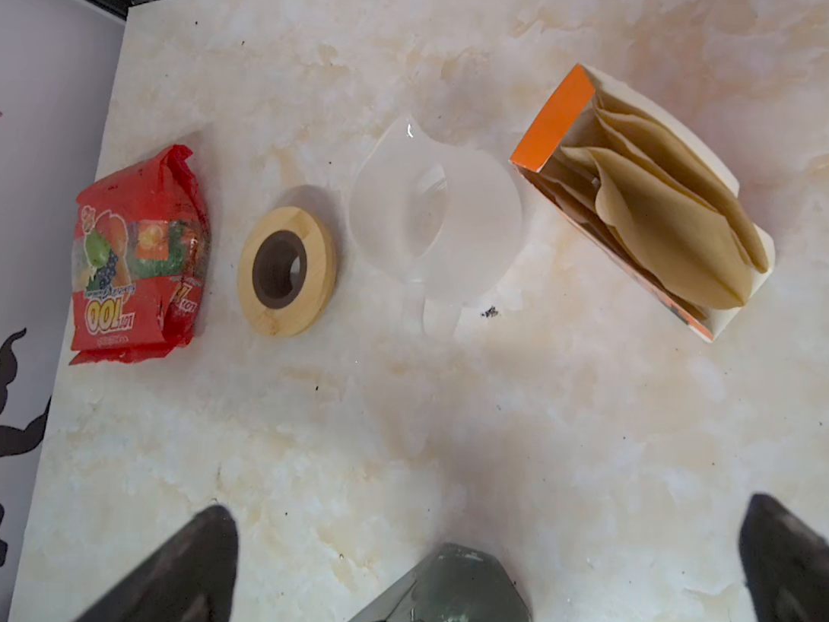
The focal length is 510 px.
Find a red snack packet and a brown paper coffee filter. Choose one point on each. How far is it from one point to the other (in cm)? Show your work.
Red snack packet: at (139, 247), depth ≈ 46.7 cm
Brown paper coffee filter: at (677, 234), depth ≈ 24.6 cm
Offset in the image plane ≈ 40.8 cm
Depth offset = 46.7 - 24.6 = 22.1 cm
Total distance = sqrt(offset in the image plane^2 + depth offset^2) = sqrt(40.8^2 + 22.1^2) = 46.4 cm
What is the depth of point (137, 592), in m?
0.07
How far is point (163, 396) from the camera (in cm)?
49.2
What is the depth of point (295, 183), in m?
0.46
